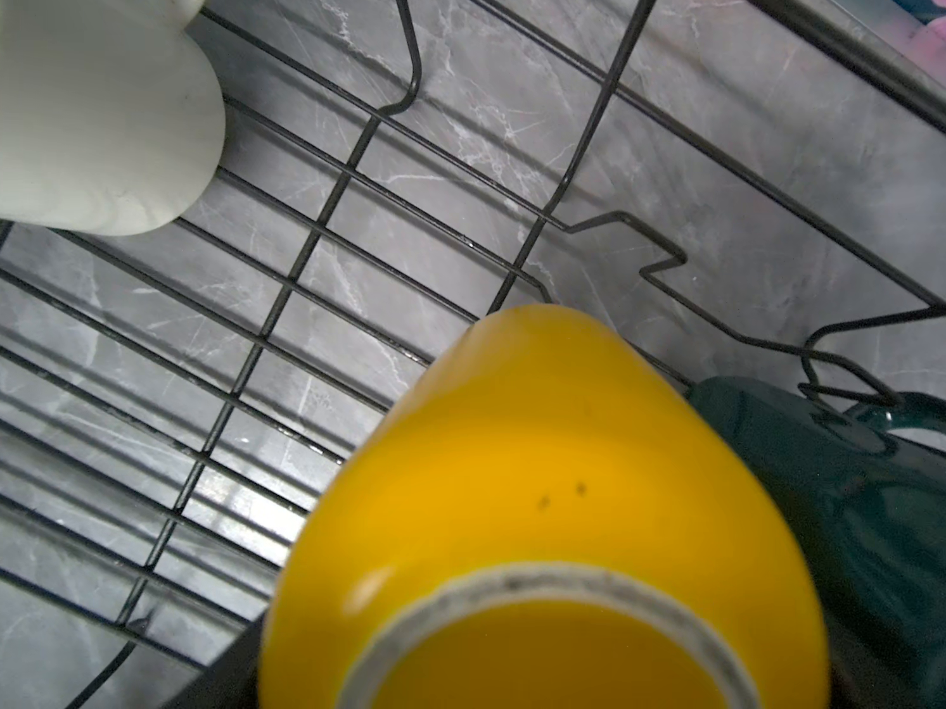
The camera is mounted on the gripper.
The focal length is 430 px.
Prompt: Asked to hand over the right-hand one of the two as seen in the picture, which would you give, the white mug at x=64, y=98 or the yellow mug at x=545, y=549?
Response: the yellow mug

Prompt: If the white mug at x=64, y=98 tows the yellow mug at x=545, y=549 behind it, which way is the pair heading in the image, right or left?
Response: left

